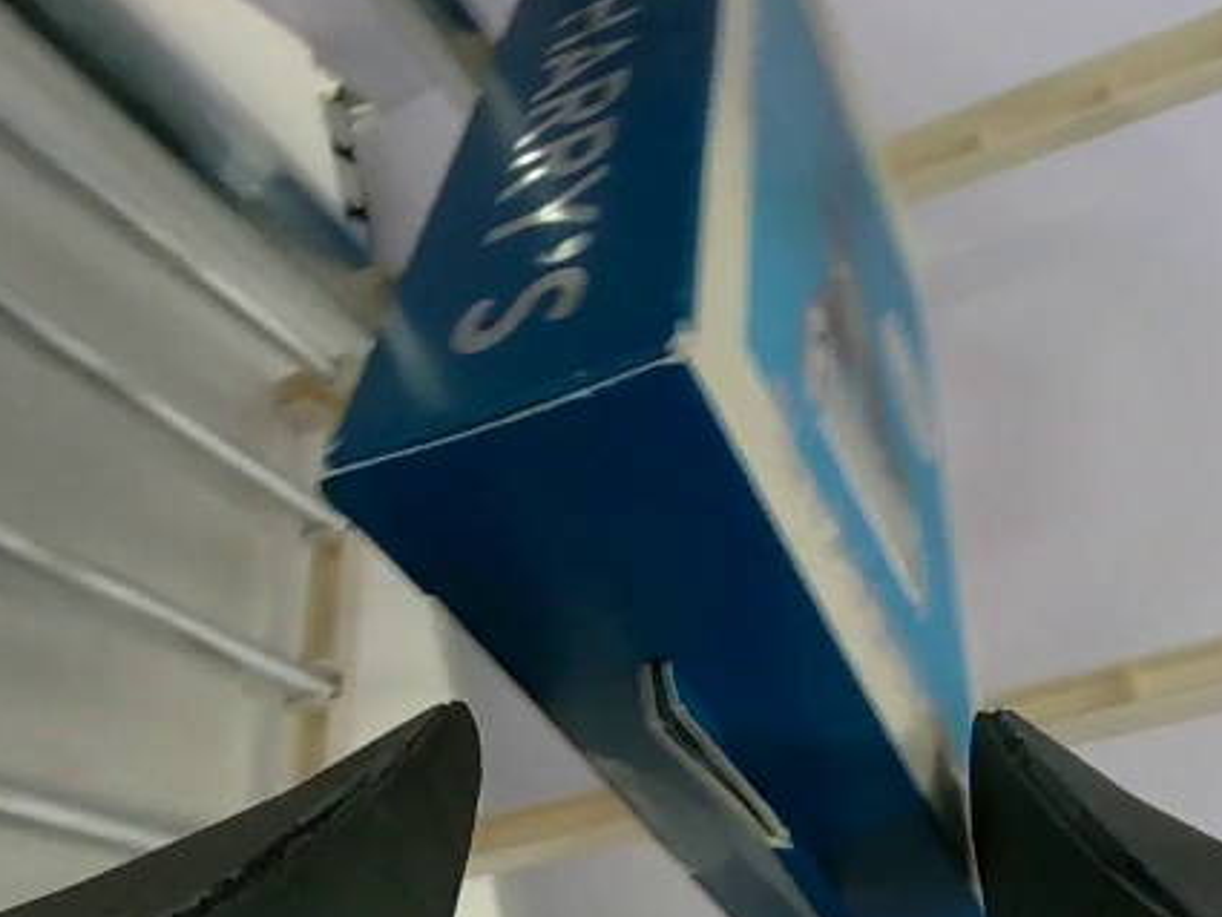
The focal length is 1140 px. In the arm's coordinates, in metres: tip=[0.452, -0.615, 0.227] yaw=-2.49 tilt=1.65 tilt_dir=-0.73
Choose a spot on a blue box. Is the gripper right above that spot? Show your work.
Blue box: pixel (639, 438)
Spot straight below the gripper: (726, 726)
Gap right in the picture ≈ -0.058 m
Gap up in the picture ≈ -0.026 m, ignoring height (the point only appears above the landing spot because of the viewpoint)
Picture right, in the arm's axes = (cos(yaw), sin(yaw)) = (cos(-2.49), sin(-2.49)) = (-0.795, -0.606)
Picture up, in the arm's axes = (-sin(yaw), cos(yaw)) = (0.606, -0.795)
Move = gap right × picture right + gap up × picture up = -0.058 × (-0.795, -0.606) + (-0.026) × (0.606, -0.795) = (0.030, 0.056) m
New position = tip + move = (0.452, -0.615) + (0.030, 0.056) = (0.482, -0.559) m
Distance to move = √(0.030² + 0.056²) = 0.064 m
Lined up (within 0.02 m)? 0.064 ≥ 0.02, so no
